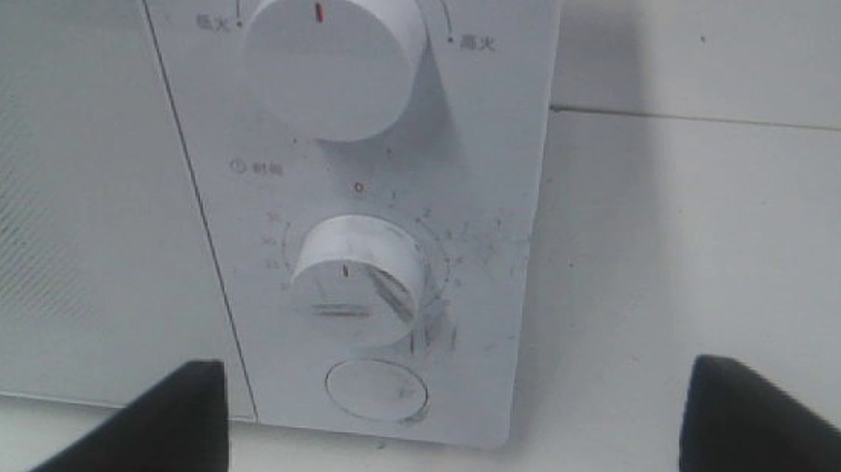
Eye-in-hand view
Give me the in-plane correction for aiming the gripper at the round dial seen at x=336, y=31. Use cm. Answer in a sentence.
Shift it 2.3cm left and 5.2cm up.

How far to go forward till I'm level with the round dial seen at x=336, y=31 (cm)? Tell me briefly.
5.5cm ahead.

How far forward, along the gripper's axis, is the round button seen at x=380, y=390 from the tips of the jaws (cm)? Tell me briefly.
The round button seen at x=380, y=390: 12.2cm.

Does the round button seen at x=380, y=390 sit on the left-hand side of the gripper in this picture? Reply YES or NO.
YES.

